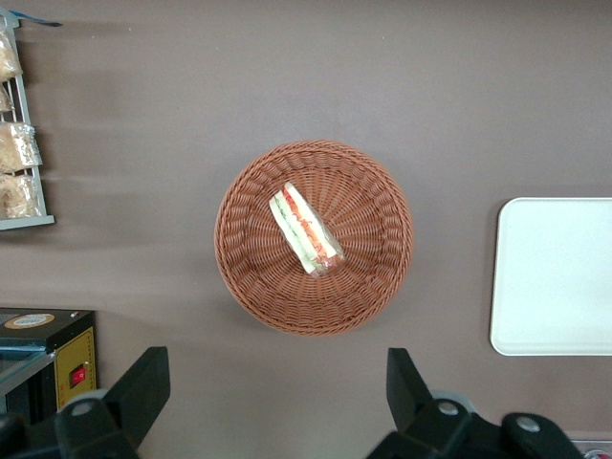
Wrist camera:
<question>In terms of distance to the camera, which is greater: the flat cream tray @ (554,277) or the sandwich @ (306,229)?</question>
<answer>The flat cream tray is the more distant one.</answer>
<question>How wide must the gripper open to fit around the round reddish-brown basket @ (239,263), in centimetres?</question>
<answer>29.3 centimetres</answer>
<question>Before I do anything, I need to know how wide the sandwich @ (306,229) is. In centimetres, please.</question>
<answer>Probably around 5.3 centimetres.</answer>
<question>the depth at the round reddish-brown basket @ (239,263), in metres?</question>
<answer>It's roughly 0.580 metres from the lens.</answer>
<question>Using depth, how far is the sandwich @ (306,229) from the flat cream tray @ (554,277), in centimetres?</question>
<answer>Roughly 43.0 centimetres.</answer>
